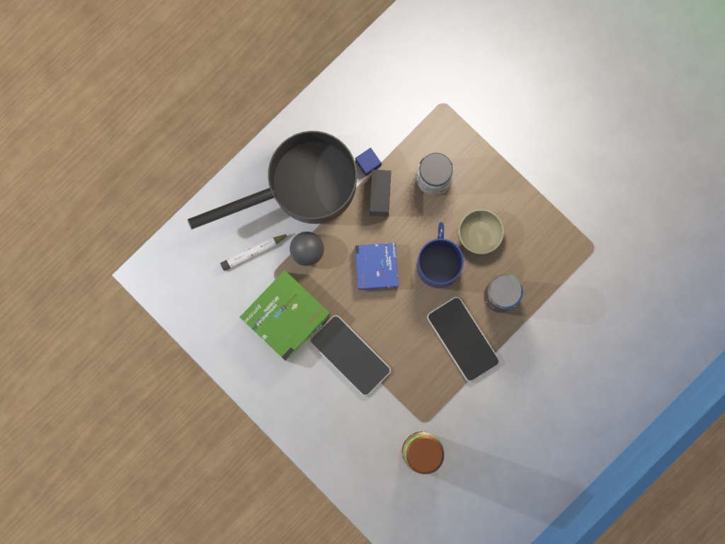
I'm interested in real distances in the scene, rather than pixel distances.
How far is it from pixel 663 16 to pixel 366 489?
1.096 m

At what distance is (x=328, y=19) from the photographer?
3959 mm

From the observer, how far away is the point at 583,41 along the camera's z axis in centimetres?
312.3

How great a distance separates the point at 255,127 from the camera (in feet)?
12.914

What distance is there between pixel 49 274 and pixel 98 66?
0.532 meters

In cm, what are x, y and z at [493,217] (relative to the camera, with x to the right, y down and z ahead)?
(25.3, -10.5, 307.2)

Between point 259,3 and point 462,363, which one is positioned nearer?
point 462,363

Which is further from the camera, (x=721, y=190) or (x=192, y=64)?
(x=192, y=64)

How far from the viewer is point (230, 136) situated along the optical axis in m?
3.935

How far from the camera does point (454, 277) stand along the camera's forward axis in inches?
121.18

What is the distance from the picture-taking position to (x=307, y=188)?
10.159 ft

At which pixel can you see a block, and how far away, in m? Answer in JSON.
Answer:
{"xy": [368, 161], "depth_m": 3.066}

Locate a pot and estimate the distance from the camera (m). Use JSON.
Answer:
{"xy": [301, 180], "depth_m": 3.098}

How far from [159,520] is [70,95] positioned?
3.526ft

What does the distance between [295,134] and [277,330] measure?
0.374 metres

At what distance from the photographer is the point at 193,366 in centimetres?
388.4

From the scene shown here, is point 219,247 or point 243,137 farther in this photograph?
point 243,137

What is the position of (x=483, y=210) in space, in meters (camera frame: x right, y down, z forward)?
(0.235, -0.120, 3.060)

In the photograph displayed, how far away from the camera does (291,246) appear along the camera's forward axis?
3.041 m
